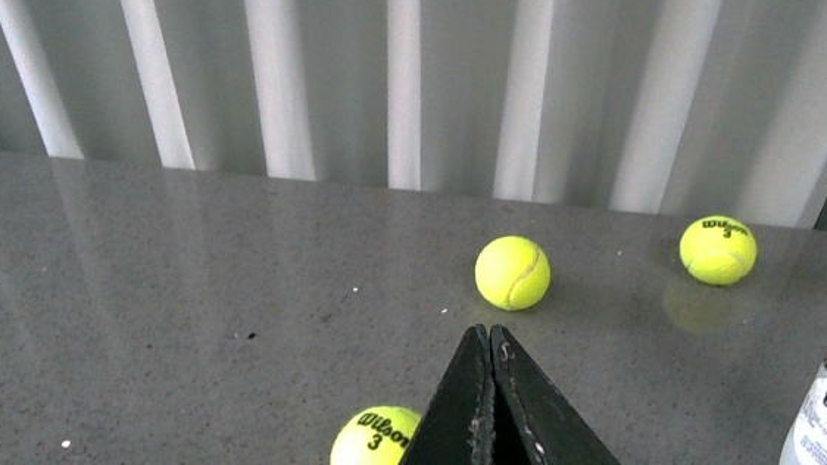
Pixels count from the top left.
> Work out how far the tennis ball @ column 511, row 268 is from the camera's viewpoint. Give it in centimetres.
51.1 centimetres
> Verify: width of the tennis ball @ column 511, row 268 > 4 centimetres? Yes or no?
yes
